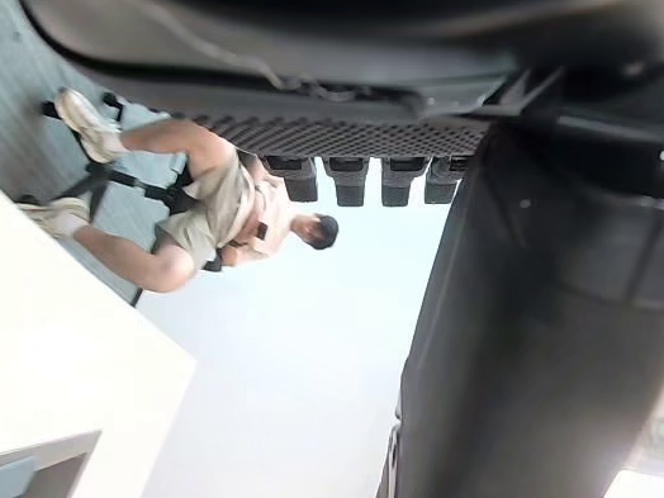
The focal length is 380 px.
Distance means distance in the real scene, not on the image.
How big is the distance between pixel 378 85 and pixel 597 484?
0.210 feet

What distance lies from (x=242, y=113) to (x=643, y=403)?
72 millimetres

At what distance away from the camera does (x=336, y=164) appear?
0.419ft

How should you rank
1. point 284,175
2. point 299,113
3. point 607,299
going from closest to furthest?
point 607,299, point 299,113, point 284,175

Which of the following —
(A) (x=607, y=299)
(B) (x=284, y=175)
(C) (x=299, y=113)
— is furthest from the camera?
(B) (x=284, y=175)

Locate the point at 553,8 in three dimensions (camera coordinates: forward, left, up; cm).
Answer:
(3.8, -2.3, 2.6)

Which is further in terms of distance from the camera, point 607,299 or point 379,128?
point 379,128

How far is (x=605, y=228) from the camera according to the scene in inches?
1.59

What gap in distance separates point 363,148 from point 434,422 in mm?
62

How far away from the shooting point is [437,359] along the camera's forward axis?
6.0 cm

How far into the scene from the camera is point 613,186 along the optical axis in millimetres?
41

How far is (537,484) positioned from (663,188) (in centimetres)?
4.4

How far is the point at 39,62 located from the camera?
1.327 metres

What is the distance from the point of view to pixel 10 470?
314mm

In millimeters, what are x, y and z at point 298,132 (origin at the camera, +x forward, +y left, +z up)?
(83, 7, 25)

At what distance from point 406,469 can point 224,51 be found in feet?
0.246

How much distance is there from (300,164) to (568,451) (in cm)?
11.2

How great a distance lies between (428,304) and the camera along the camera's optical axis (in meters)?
0.068

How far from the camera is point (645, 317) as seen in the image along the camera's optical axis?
0.041 meters

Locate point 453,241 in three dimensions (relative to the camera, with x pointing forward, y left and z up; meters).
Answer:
(0.059, -0.019, 0.001)

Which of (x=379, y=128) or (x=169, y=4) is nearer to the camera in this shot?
(x=169, y=4)

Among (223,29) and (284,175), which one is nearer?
(223,29)

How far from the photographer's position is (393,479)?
0.081m
